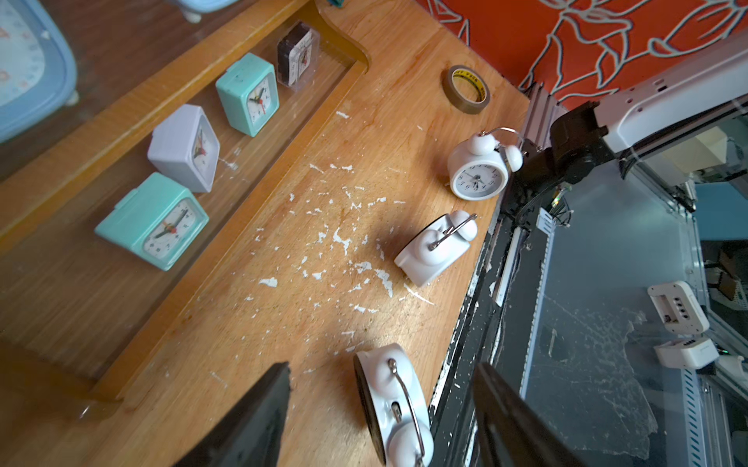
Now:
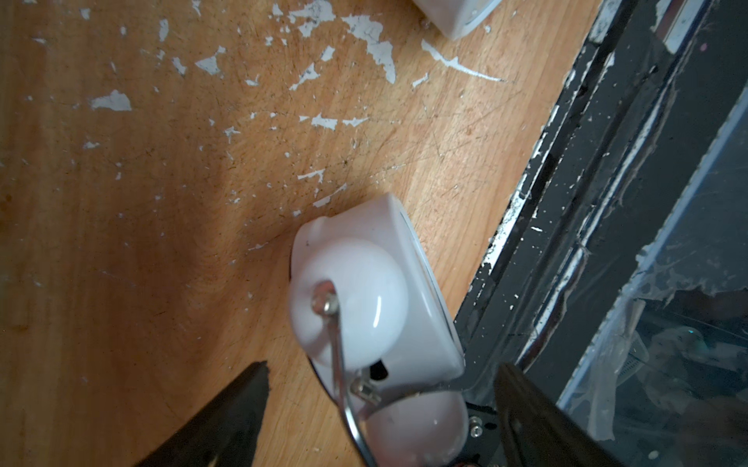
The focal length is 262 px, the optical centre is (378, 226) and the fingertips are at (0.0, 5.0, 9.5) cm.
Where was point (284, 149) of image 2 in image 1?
[338, 317]
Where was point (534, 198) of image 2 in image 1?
[454, 366]
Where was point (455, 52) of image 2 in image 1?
[416, 290]
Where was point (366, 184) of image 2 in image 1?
[373, 342]
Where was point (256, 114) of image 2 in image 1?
[331, 299]
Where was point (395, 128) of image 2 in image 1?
[390, 316]
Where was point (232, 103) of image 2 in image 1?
[322, 292]
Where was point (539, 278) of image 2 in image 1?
[462, 421]
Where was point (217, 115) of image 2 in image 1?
[313, 296]
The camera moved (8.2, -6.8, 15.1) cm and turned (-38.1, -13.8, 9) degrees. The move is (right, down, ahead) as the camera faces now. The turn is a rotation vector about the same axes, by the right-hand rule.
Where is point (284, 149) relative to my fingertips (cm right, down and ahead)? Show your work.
Match in image 1: (338, 317)
Lens distortion: small
Without the rotation = (338, 317) rotated by (38.1, 13.8, -9) degrees = (404, 136)
Parallax in x = 404 - 284 = 120 px
Pixels from centre = 404 - 378 = 26 px
Depth = (focal length · move right - pixels from centre · move ahead) / parallax = (262 · 8.2 - 26 · 15.1) / 120 = (2148.4 - 392.6) / 120 = 1755.8 / 120 = 14.6 cm
Right of the camera ≈ -5.2 cm
Down from the camera ≈ -4.0 cm
From the fingertips = (right, down, depth) - fingertips = (-5.2, -4.0, 14.6) - (0.0, 5.0, 9.5) = (-5.2, -9.0, 5.1) cm
Between the fingers? no
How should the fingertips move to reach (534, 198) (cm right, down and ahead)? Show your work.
Match in image 1: (454, 366)
Lens distortion: small, but non-square pixels can throw off triangulation
Estimated depth ≈ 17.4 cm
Right of the camera ≈ 10.4 cm
Down from the camera ≈ -1.7 cm
From the fingertips = (right, down, depth) - fingertips = (10.4, -1.7, 17.4) - (0.0, 5.0, 9.5) = (10.4, -6.7, 7.9) cm
Between the fingers? no
